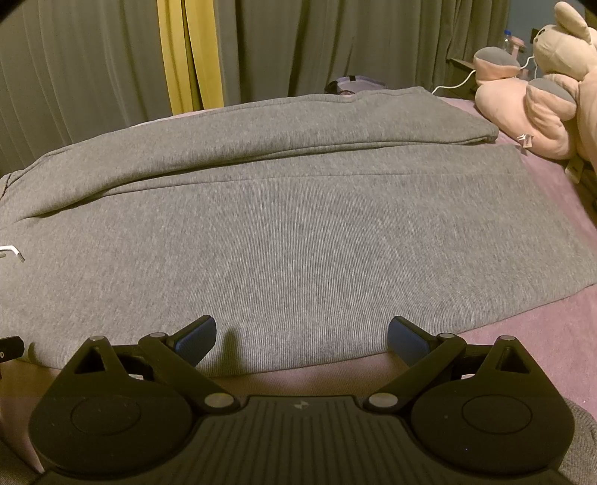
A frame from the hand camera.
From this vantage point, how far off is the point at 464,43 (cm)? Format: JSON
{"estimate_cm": 88.2}
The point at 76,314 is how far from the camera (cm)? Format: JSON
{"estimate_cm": 17.1}
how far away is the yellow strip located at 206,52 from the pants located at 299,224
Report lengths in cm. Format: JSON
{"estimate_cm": 102.2}
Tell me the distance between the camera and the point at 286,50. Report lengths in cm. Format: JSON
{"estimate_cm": 88.6}
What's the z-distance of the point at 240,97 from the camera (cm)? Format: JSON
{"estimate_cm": 96.9}
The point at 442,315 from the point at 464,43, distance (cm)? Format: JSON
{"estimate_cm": 145.7}
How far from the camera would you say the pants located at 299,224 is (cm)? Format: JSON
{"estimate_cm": 23.5}
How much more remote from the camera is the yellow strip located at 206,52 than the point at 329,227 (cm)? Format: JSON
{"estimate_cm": 57.8}
